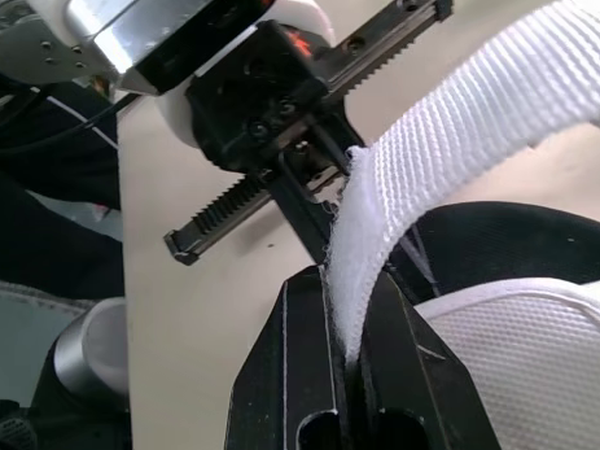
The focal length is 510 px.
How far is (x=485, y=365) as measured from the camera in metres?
0.107

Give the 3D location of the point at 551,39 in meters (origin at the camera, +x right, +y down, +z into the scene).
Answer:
(0.032, -0.023, 0.064)

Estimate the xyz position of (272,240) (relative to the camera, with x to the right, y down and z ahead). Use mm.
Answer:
(-12, 7, 223)

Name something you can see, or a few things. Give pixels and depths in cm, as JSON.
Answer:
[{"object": "white strap", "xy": [559, 53], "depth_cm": 6.3}]

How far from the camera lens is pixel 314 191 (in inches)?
6.36

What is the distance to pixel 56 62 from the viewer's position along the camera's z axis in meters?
0.211

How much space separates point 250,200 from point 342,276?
0.097 metres

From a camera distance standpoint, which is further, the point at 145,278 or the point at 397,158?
the point at 145,278

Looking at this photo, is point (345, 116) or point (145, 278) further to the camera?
point (145, 278)

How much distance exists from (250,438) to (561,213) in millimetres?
118

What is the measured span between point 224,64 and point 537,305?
0.337 ft

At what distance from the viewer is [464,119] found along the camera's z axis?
6.7 centimetres

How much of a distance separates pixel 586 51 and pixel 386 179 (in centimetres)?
2.9

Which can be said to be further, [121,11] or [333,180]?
[333,180]

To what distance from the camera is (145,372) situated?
233 mm

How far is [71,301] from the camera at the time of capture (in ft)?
2.595

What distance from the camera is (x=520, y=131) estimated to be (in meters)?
0.063

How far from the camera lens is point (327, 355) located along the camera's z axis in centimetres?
6.6
